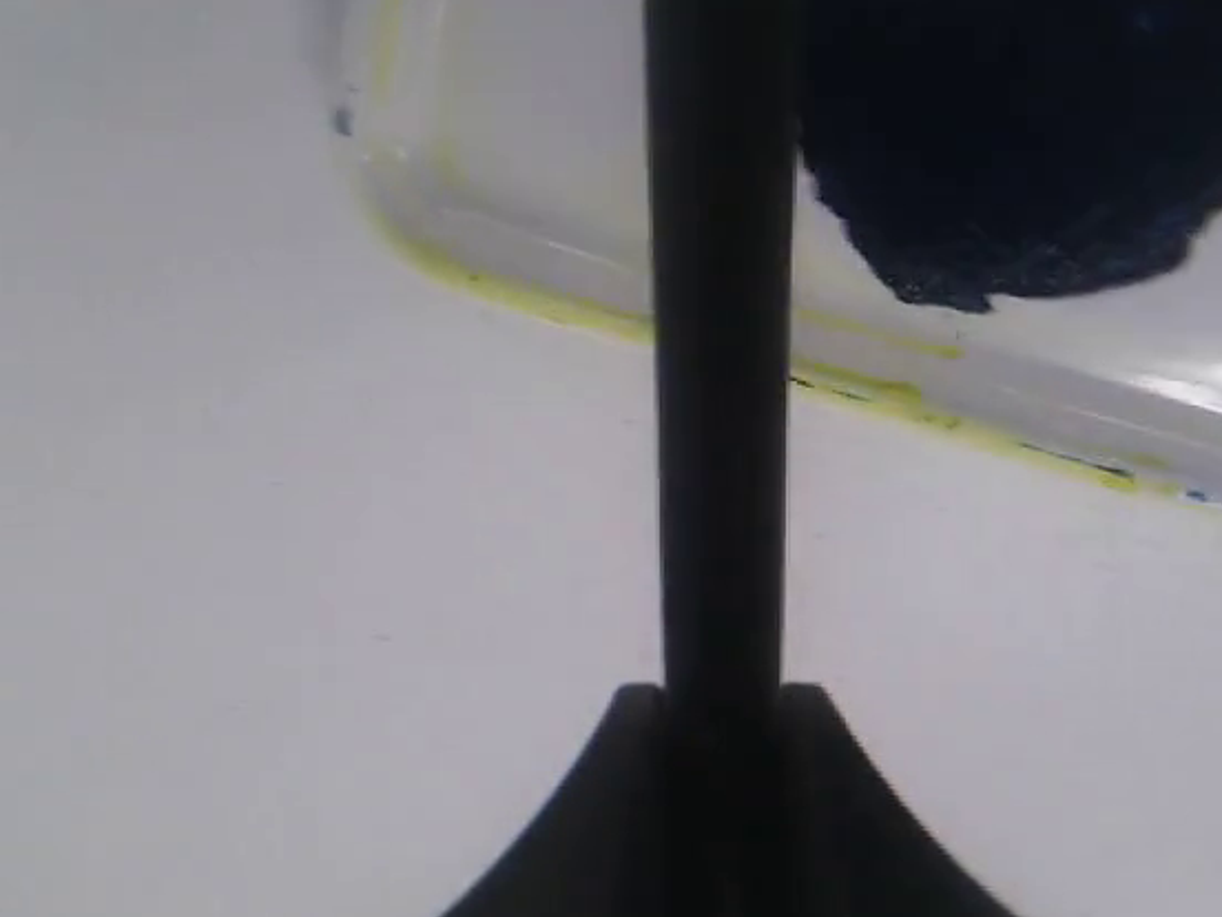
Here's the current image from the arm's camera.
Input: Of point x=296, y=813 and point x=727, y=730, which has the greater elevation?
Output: Point x=727, y=730 is higher.
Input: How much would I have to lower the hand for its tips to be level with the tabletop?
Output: The tips are 13.8 centimeters up.
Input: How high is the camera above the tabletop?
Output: The camera is at 23.5 centimeters.
